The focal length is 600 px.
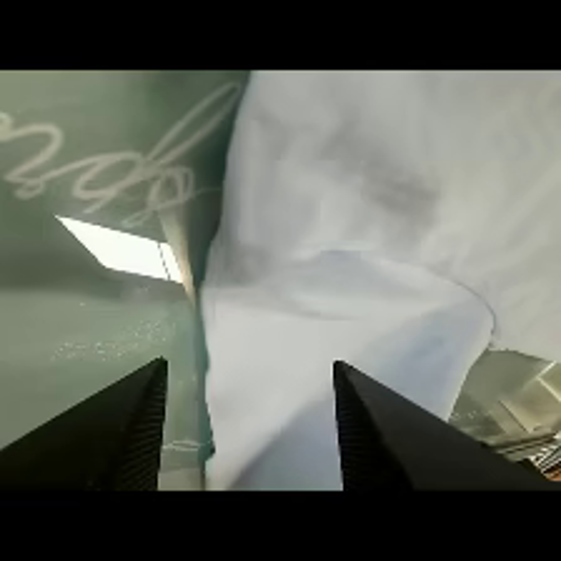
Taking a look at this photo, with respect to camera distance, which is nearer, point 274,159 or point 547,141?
point 274,159

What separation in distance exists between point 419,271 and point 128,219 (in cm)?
15.2

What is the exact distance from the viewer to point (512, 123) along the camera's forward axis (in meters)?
0.222

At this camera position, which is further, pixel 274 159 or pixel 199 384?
pixel 199 384

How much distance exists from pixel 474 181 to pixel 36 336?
0.171 m

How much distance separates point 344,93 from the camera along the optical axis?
16.8 cm

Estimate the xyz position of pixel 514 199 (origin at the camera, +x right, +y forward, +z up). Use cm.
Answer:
(11.2, 26.5, 4.0)

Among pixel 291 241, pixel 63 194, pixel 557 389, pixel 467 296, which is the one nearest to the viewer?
pixel 63 194

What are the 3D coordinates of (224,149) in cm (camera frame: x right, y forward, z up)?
(-1.0, 16.0, 3.8)

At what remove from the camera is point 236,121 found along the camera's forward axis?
0.155 metres

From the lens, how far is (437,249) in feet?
0.856

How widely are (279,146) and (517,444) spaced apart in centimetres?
65.5

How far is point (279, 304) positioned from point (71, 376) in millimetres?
78

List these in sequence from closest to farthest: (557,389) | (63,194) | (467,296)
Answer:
(63,194)
(467,296)
(557,389)

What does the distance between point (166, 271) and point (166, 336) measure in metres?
0.032

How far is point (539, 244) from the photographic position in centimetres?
31.6

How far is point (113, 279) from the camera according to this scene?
0.566ft

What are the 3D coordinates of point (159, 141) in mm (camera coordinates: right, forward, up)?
(-25, 147, 36)

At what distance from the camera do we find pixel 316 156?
18.1 centimetres

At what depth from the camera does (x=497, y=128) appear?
0.720 ft

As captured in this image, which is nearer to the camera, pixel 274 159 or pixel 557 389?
pixel 274 159

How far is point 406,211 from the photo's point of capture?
0.227 m

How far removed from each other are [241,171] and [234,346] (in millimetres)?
83
